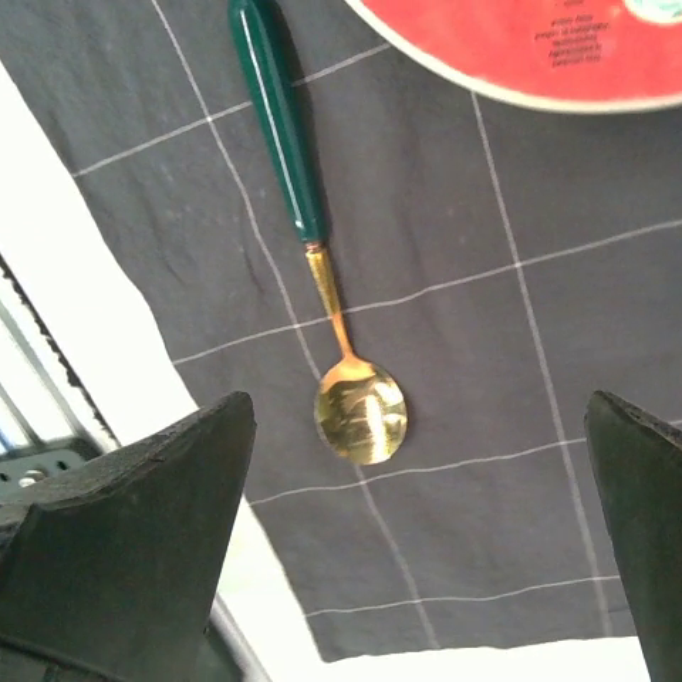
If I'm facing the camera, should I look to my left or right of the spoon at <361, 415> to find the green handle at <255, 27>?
right

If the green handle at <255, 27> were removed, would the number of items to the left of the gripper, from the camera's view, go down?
yes

